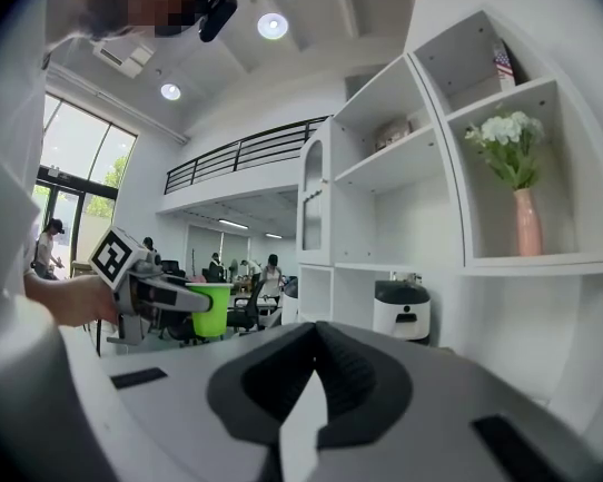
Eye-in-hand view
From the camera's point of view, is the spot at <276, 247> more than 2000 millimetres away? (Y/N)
Y
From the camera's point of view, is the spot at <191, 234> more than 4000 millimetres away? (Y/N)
Y
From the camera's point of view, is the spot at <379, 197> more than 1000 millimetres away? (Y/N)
N
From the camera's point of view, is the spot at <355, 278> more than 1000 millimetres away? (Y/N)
N
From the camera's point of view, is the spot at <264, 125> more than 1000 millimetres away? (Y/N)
Y
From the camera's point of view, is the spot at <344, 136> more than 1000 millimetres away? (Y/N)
N
